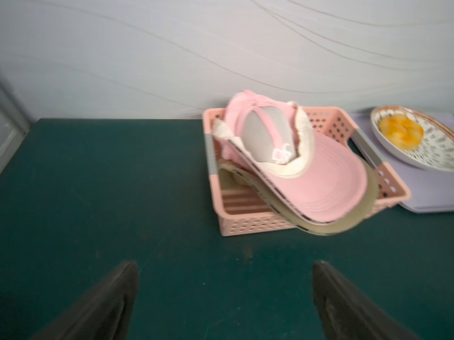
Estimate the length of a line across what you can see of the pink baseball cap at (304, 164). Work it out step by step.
Physical span: about 23.8 cm
Edge pixels: (227, 105), (356, 204)
Span in pixels = sqrt((356 - 227)^2 + (204 - 105)^2) = 163 px
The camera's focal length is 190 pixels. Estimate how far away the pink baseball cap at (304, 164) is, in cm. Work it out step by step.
Depth = focal length * physical span / span in pixels = 190 * 23.8 / 163 = 27.7 cm
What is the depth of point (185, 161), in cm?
38.5
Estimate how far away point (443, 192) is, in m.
0.39
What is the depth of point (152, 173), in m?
0.36
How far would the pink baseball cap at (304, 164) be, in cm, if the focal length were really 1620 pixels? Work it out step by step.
Depth = focal length * physical span / span in pixels = 1620 * 23.8 / 163 = 236.5 cm
